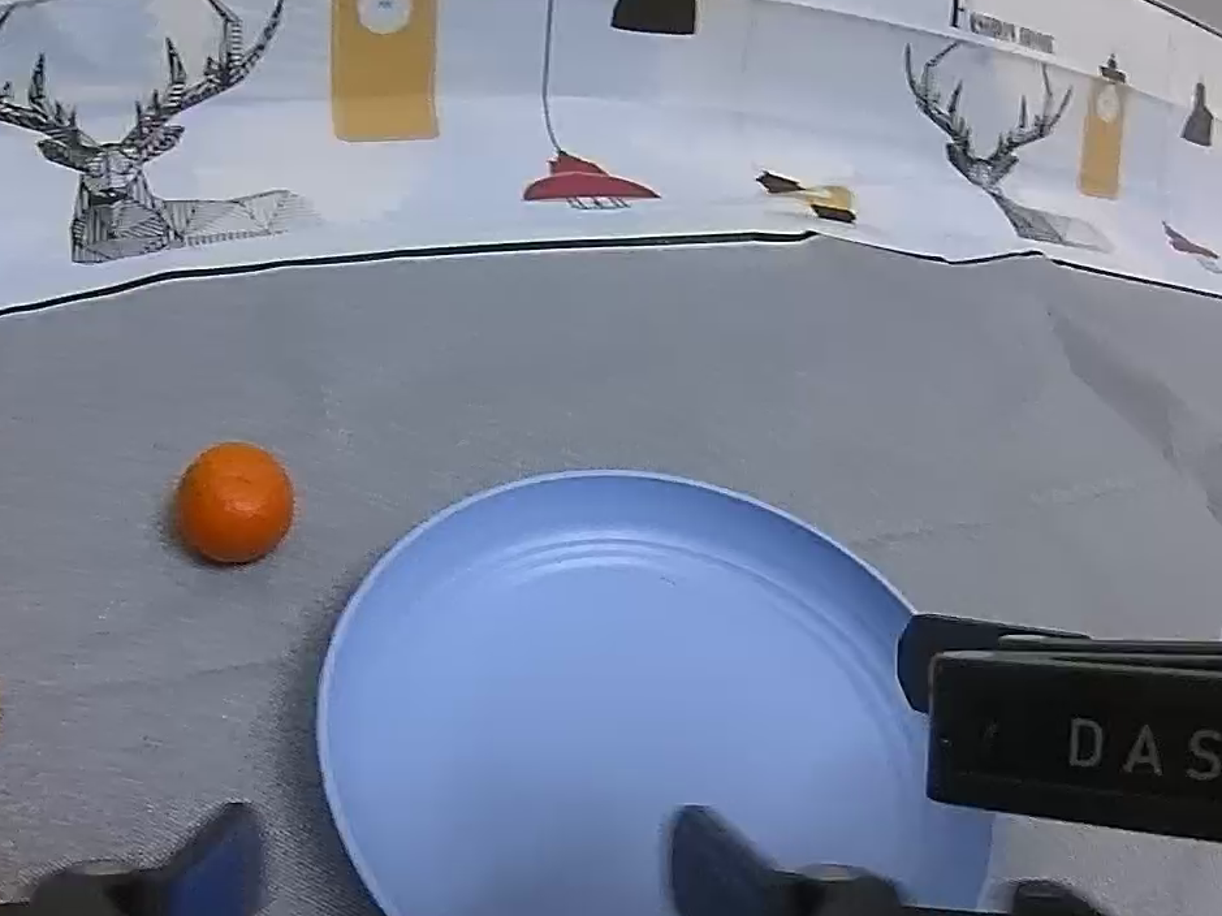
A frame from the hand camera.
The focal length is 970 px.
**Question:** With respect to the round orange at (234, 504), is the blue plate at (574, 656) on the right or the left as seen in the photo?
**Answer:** Right.

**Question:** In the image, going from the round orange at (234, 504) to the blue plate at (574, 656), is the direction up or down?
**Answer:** Down.

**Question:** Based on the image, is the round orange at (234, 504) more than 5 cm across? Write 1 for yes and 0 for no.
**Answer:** 0

